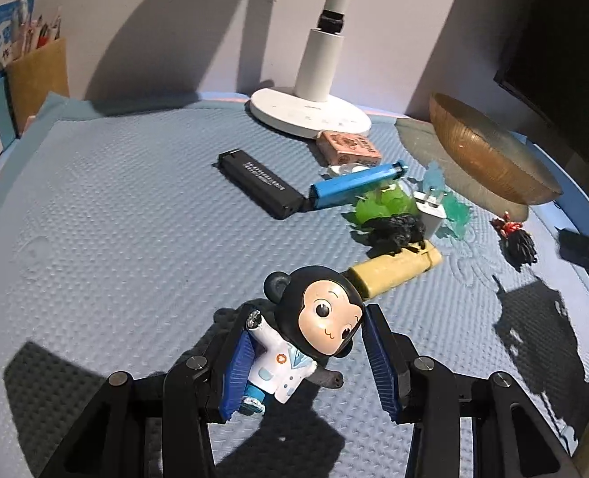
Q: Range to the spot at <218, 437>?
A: The distance between the lens and the spot at <218, 437> is 95 mm.
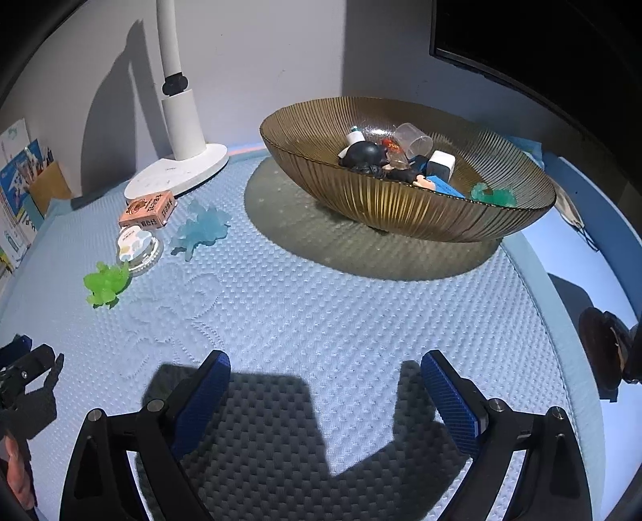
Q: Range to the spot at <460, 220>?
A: The distance between the lens and the spot at <460, 220> is 110 mm.
